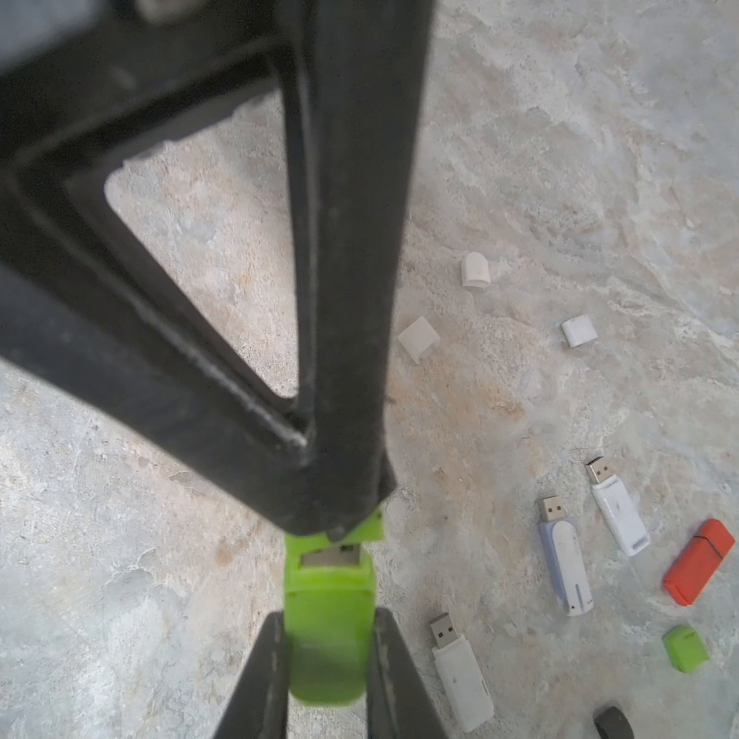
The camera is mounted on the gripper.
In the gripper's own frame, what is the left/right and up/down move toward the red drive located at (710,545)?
Right: 23.5 centimeters, down: 10.5 centimeters.
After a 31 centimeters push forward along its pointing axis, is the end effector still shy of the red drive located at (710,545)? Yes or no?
No.
